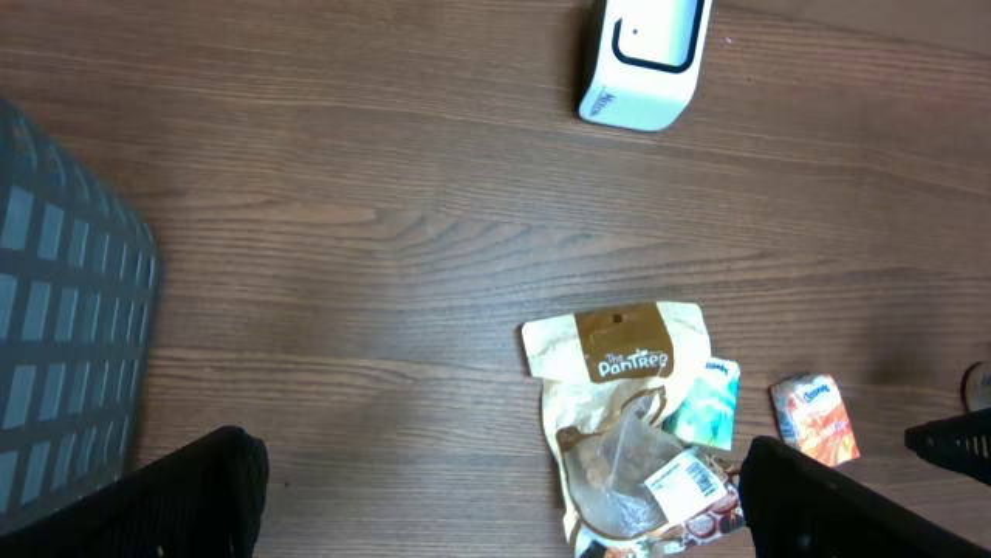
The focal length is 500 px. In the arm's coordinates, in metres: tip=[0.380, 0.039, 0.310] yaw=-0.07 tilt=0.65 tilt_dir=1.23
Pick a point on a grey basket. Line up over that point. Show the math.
Grey basket: at (81, 262)
Spot straight below the gripper: (417, 387)
Error right in the image ~ -0.178 m
Error up in the image ~ 0.067 m
Image right, in the arm's axes = (cos(yaw), sin(yaw)) = (cos(-0.07), sin(-0.07)) = (0.998, -0.070)
Image up, in the arm's axes = (-sin(yaw), cos(yaw)) = (0.070, 0.998)
Move = error right * image right + error up * image up = -0.178 * (0.998, -0.070) + 0.067 * (0.070, 0.998) = (-0.173, 0.079) m
Target = tip + move = (0.380, 0.039) + (-0.173, 0.079) = (0.207, 0.118) m
Distance to move = sqrt((-0.173)**2 + 0.079**2) = 0.190 m
Lined up before moving (within 0.02 m)? 0.190 >= 0.02, so no
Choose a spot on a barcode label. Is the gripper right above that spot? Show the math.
Barcode label: at (686, 487)
Spot straight below the gripper: (417, 387)
Error right in the image ~ 0.195 m
Error up in the image ~ -0.071 m
Image right, in the arm's axes = (cos(yaw), sin(yaw)) = (cos(-0.07), sin(-0.07)) = (0.998, -0.070)
Image up, in the arm's axes = (-sin(yaw), cos(yaw)) = (0.070, 0.998)
Move = error right * image right + error up * image up = 0.195 * (0.998, -0.070) + (-0.071) * (0.070, 0.998) = (0.190, -0.085) m
Target = tip + move = (0.380, 0.039) + (0.190, -0.085) = (0.570, -0.046) m
Distance to move = sqrt(0.190**2 + (-0.085)**2) = 0.208 m
Lined up (within 0.02 m)? 0.208 >= 0.02, so no
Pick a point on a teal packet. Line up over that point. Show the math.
Teal packet: at (700, 423)
Spot straight below the gripper: (417, 387)
Error right in the image ~ 0.231 m
Error up in the image ~ -0.029 m
Image right, in the arm's axes = (cos(yaw), sin(yaw)) = (cos(-0.07), sin(-0.07)) = (0.998, -0.070)
Image up, in the arm's axes = (-sin(yaw), cos(yaw)) = (0.070, 0.998)
Move = error right * image right + error up * image up = 0.231 * (0.998, -0.070) + (-0.029) * (0.070, 0.998) = (0.229, -0.045) m
Target = tip + move = (0.380, 0.039) + (0.229, -0.045) = (0.609, -0.006) m
Distance to move = sqrt(0.229**2 + (-0.045)**2) = 0.233 m
Lined up before moving (within 0.02 m)? 0.233 >= 0.02, so no
